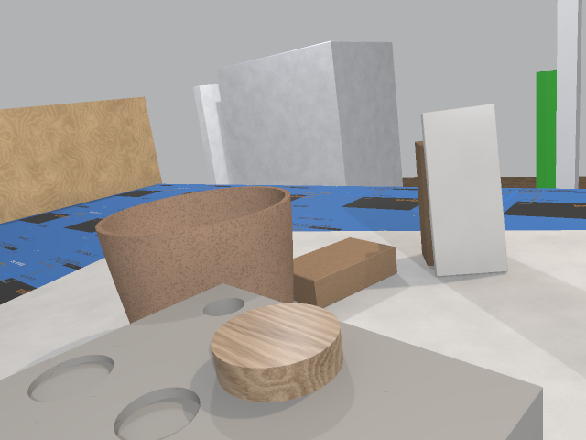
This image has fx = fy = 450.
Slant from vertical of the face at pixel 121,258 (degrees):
5 degrees
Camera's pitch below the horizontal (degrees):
14 degrees
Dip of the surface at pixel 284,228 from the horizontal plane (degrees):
85 degrees
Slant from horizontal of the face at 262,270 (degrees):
84 degrees
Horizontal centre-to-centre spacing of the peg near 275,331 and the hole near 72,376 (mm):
84mm
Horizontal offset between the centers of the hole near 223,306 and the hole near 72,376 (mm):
73mm
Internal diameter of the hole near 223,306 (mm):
21mm
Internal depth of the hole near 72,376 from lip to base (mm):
3mm
